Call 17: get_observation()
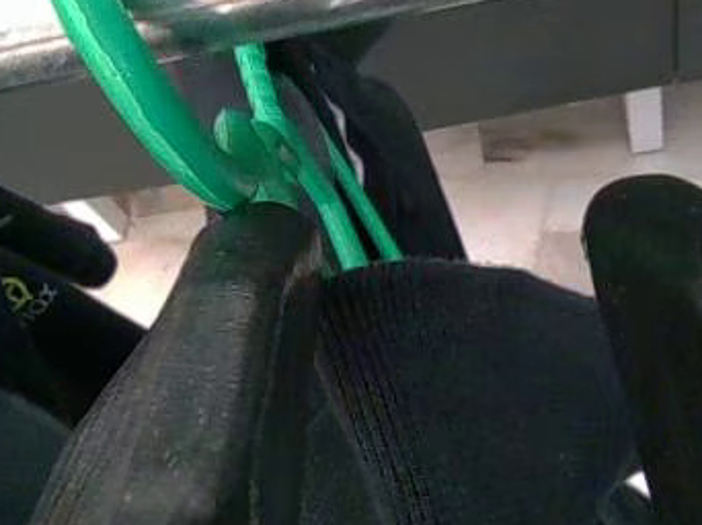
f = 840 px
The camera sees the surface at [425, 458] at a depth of 12 cm.
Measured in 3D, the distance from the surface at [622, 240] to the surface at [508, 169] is 99 cm.
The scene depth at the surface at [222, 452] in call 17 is 6 cm.
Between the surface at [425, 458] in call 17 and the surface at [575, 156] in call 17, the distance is 98 cm.
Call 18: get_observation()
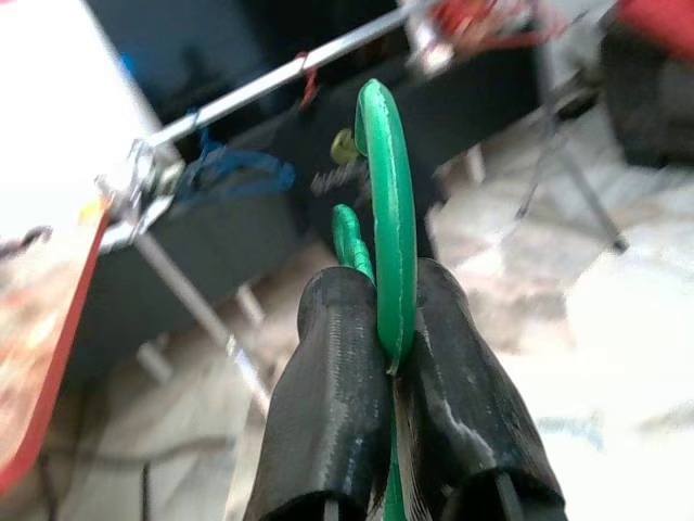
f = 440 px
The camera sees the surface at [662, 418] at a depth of 89 cm.
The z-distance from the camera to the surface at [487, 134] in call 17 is 110 cm.
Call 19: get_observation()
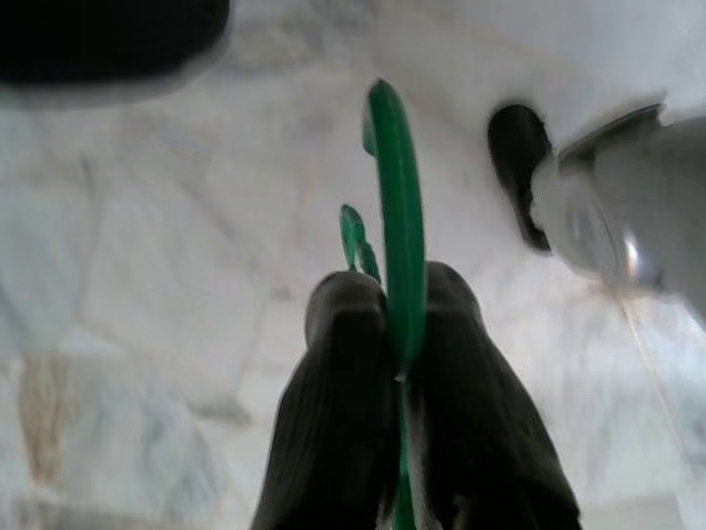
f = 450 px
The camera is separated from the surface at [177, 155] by 68 cm.
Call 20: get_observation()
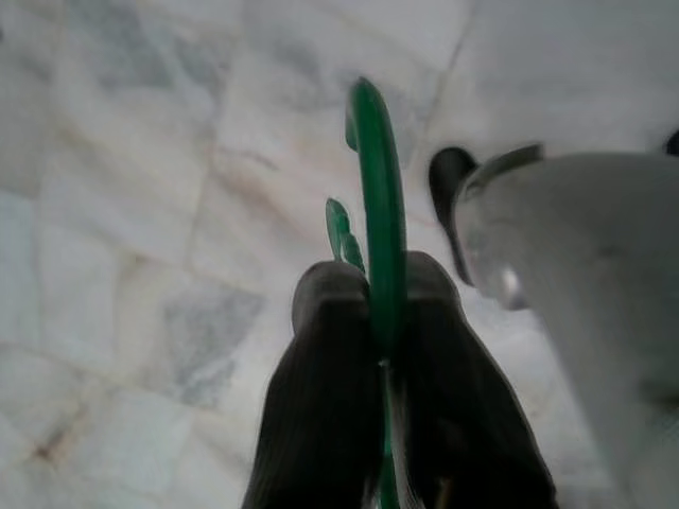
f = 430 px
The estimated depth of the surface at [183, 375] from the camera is 76 cm.
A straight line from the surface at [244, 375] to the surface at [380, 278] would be 71 cm long.
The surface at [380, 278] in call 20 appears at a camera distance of 7 cm.
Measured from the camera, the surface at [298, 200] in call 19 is 64 cm away.
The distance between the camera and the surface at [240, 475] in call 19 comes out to 80 cm.
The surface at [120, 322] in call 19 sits 80 cm from the camera.
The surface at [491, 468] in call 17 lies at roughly 12 cm from the camera.
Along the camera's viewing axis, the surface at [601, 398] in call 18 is 96 cm out.
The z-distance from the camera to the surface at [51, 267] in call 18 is 77 cm.
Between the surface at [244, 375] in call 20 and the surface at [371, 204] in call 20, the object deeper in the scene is the surface at [244, 375] in call 20.
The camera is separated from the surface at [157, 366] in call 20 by 76 cm.
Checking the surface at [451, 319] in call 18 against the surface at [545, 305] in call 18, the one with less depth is the surface at [451, 319] in call 18.
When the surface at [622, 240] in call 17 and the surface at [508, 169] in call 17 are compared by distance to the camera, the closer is the surface at [622, 240] in call 17.
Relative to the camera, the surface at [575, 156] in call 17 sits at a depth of 104 cm.
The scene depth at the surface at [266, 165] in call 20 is 63 cm.
